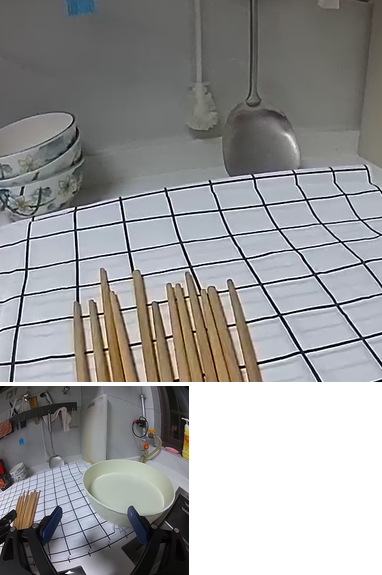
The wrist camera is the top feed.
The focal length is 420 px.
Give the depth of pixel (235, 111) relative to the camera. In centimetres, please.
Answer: Roughly 48.2cm.
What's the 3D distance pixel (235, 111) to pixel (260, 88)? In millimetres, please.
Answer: About 88mm apart.
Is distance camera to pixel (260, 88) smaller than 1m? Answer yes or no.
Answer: yes
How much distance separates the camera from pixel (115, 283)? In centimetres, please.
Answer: Maybe 32.1cm.
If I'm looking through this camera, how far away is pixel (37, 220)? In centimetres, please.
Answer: Approximately 39.9cm.
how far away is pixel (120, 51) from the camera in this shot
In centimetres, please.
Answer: I'd estimate 48.3cm.
